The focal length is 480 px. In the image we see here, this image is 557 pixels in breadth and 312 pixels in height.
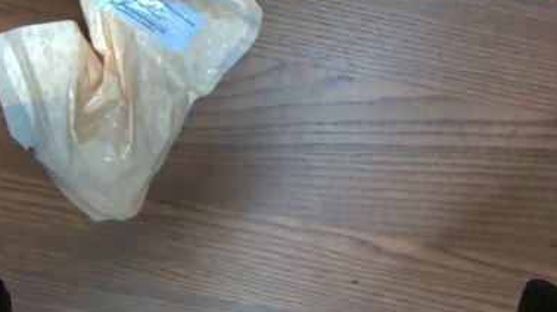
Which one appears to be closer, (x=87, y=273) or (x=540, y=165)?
(x=87, y=273)

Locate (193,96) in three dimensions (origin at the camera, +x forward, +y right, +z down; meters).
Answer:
(0.353, -0.063, -0.045)

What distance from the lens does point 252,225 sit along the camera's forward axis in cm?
38.0

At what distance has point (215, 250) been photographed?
0.379 m

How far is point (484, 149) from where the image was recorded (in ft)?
1.290

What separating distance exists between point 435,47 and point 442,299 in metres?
0.205

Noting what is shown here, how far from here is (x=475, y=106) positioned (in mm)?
389

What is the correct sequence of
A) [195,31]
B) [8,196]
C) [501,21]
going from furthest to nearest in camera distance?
[501,21]
[8,196]
[195,31]

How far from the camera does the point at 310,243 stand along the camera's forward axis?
386mm

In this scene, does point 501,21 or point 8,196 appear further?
point 501,21

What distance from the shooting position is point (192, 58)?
0.327 meters

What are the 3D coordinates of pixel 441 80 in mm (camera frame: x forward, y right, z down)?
(383, 129, -61)

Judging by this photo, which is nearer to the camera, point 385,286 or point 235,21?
point 235,21

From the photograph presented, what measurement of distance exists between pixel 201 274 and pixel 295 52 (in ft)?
0.622

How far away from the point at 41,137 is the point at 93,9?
0.089m

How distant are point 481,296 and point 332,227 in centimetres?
14.0

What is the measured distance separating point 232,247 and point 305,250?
5.9cm

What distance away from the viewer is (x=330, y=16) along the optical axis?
0.369 meters

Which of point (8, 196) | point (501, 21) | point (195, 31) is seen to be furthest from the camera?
point (501, 21)

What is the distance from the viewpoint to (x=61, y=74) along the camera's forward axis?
0.287 m

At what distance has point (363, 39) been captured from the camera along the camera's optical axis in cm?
37.3

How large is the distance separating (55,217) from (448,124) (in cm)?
31.8

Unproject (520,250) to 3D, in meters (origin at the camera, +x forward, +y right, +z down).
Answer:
(0.406, 0.200, 0.078)
